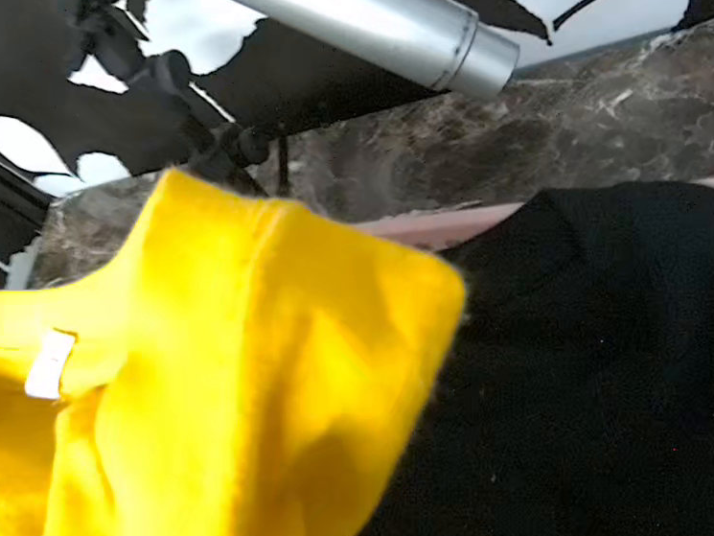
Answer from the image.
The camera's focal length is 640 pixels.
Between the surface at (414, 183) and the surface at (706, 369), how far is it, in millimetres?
211 millimetres
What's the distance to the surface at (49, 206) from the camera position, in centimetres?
64.3 centimetres
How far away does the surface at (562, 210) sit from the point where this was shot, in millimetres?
269 millimetres
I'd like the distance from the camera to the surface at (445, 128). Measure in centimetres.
42.4 centimetres
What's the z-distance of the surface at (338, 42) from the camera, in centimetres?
27.4 centimetres
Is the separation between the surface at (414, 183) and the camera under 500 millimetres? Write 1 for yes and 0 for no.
1
